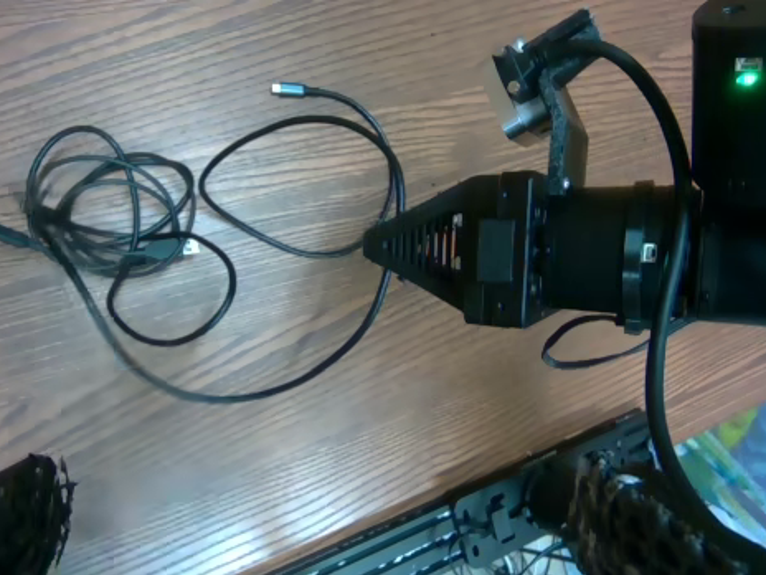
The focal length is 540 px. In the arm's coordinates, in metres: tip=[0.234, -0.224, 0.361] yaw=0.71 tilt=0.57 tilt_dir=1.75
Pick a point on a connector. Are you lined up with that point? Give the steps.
Connector: pixel (286, 90)
Going straight down, the gripper lands at: (188, 350)
Offset right in the picture ≈ 0.080 m
Offset up in the picture ≈ 0.228 m
Picture right, in the arm's axes = (cos(yaw), sin(yaw)) = (cos(0.71), sin(0.71)) = (0.758, 0.652)
Picture up, in the arm's axes = (-sin(yaw), cos(yaw)) = (-0.652, 0.758)
Move = offset right · picture right + offset up · picture up = 0.080 · (0.758, 0.652) + 0.228 · (-0.652, 0.758) = (-0.088, 0.225) m
New position = tip + move = (0.234, -0.224) + (-0.088, 0.225) = (0.146, 0.001) m
Distance to move = √((-0.088)² + 0.225²) = 0.242 m
Lined up (within 0.02 m)? 0.242 ≥ 0.02, so no
